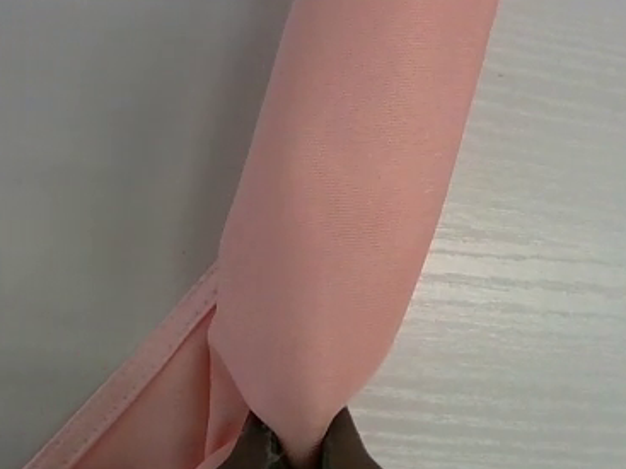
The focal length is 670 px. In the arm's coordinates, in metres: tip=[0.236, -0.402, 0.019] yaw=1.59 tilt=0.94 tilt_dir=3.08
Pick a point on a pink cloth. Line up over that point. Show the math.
Pink cloth: pixel (282, 333)
Spot straight below the gripper: (296, 412)
Gap right in the picture ~ -0.005 m
Gap up in the picture ~ 0.017 m
Picture right, in the arm's axes = (cos(yaw), sin(yaw)) = (cos(1.59), sin(1.59)) = (-0.019, 1.000)
Picture up, in the arm's axes = (-sin(yaw), cos(yaw)) = (-1.000, -0.019)
Move = gap right * picture right + gap up * picture up = -0.005 * (-0.019, 1.000) + 0.017 * (-1.000, -0.019) = (-0.017, -0.005) m
Target = tip + move = (0.236, -0.402) + (-0.017, -0.005) = (0.219, -0.407) m
Distance to move = sqrt((-0.017)**2 + (-0.005)**2) = 0.018 m
Lined up to begin with (within 0.02 m)? 0.018 < 0.02, so yes
